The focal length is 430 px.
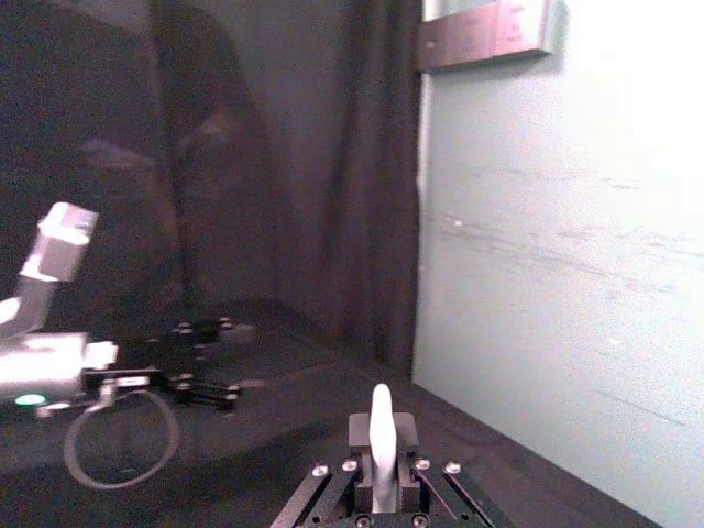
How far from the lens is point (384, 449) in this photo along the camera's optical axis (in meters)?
0.140

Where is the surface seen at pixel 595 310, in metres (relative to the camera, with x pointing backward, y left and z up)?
(-0.683, -0.388, -0.073)

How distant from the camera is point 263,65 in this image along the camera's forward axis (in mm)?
784

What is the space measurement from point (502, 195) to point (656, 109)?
26.0 centimetres

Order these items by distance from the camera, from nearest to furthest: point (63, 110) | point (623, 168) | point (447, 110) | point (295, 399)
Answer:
point (295, 399), point (623, 168), point (63, 110), point (447, 110)

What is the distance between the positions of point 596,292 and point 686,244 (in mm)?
138

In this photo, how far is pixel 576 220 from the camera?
0.688 meters

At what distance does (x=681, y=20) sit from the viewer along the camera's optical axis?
1.814 feet

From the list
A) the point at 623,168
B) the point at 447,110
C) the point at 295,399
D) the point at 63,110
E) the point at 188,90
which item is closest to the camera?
the point at 295,399

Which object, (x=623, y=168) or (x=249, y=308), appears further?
(x=249, y=308)

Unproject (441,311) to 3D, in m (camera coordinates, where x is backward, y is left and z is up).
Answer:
(-0.936, -0.195, -0.102)

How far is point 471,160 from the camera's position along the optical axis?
0.827 meters

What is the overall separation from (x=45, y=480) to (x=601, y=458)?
0.771 metres

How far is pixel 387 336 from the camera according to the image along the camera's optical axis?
0.972 meters

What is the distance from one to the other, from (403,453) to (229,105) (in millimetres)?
768

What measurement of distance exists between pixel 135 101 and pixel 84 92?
7.4 cm

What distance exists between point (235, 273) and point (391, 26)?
574mm

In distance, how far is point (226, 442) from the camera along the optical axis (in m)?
0.466

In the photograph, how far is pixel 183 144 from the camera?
76.7cm

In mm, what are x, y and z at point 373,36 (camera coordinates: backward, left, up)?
(-833, -43, 441)

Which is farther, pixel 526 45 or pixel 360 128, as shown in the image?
pixel 360 128

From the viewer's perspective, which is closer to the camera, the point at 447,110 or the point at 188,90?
the point at 188,90

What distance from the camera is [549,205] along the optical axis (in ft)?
2.357
